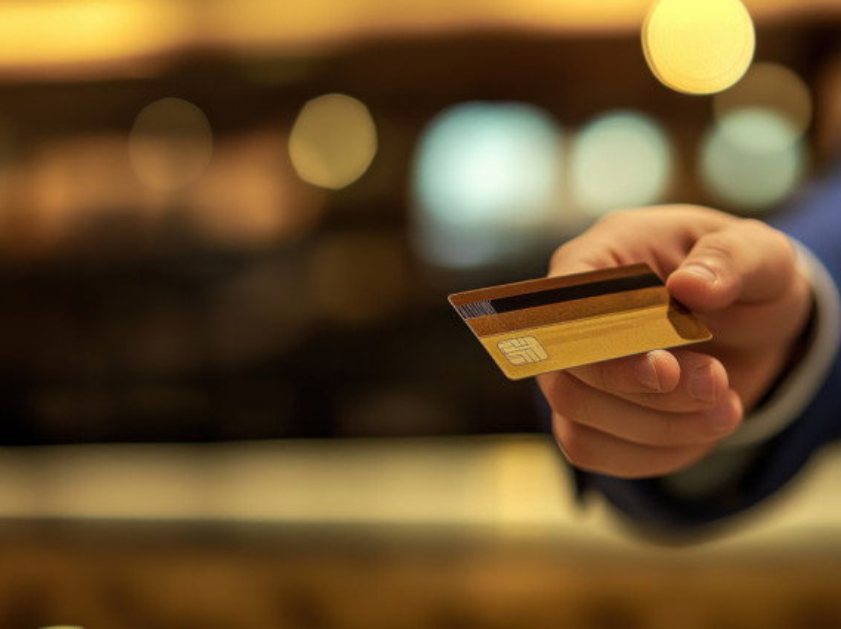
The gold credit card has a depth from the camera of 47.0 cm.
Relative to the camera, the spot at pixel (575, 316) sits at a depth of 47.1 cm.
In camera coordinates, the spot at pixel (594, 319) has a depth of 47.2 cm.
In this image, the depth of the spot at pixel (692, 369) is roughly 49.3 cm.
